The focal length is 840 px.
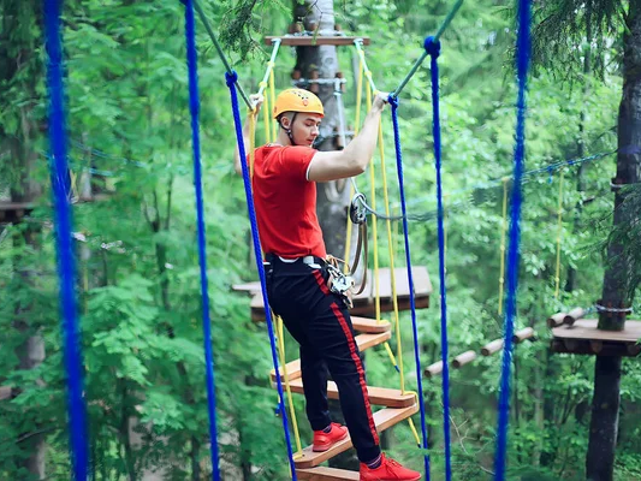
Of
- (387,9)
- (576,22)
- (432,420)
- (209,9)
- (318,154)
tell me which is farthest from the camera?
(432,420)

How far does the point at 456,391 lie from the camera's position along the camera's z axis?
39.3 feet

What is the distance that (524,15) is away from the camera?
6.99 ft

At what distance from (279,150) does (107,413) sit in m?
4.85

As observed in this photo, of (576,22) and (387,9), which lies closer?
(576,22)

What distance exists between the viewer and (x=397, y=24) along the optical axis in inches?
346

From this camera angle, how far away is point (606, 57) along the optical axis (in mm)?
8296

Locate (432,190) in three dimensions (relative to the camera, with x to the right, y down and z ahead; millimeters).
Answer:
(1393, -622, 10449)

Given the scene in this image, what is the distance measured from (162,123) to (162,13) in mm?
1061

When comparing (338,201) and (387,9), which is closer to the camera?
(338,201)

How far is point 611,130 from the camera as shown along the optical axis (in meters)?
7.08

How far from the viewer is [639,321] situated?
6.18m

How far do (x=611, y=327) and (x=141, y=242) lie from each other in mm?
3670

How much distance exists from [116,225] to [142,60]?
4.45ft

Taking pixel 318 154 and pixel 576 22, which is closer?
pixel 318 154

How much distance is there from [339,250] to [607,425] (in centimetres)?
246

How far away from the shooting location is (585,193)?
8.93 m

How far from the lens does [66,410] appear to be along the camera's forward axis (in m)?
6.92

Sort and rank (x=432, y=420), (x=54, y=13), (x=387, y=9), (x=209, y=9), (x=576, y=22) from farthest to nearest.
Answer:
(x=432, y=420)
(x=387, y=9)
(x=209, y=9)
(x=576, y=22)
(x=54, y=13)

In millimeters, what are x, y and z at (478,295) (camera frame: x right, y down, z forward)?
(2153, 748, 11471)

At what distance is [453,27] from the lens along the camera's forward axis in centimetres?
954

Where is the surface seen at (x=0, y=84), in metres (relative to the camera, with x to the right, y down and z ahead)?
(-2.93, -1.43, 7.65)

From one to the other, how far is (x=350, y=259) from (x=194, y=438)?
2.68m
